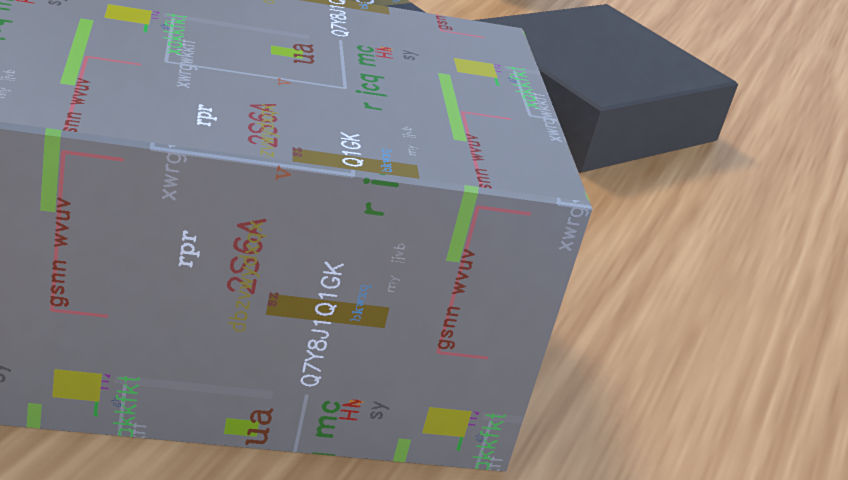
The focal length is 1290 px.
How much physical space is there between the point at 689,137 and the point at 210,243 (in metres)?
0.213

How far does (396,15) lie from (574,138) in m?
0.107

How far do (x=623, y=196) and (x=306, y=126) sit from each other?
159 mm

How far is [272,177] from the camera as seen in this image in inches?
8.29

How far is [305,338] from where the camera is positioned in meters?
0.229

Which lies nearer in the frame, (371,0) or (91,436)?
(91,436)

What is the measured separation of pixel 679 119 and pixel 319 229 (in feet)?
0.635

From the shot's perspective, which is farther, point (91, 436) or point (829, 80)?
point (829, 80)

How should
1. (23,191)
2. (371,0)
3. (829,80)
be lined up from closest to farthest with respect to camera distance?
1. (23,191)
2. (371,0)
3. (829,80)

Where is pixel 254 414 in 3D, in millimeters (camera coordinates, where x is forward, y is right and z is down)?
(238, -31, 32)

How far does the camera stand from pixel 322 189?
0.698 ft

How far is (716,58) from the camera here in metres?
0.465

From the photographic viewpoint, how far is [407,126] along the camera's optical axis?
0.753ft

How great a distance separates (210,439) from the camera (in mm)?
240

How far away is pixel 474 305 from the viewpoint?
9.01 inches

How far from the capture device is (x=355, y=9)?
26.9 cm

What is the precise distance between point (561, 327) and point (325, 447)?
0.077 m

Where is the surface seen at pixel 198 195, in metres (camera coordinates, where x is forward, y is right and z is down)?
(0.211, -0.037, -0.007)

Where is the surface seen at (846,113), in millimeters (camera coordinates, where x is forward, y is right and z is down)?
(447, 147, -44)

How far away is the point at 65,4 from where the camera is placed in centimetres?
24.2

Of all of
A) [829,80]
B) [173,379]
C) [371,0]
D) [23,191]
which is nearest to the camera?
[23,191]

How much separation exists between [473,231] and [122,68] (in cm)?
6.8
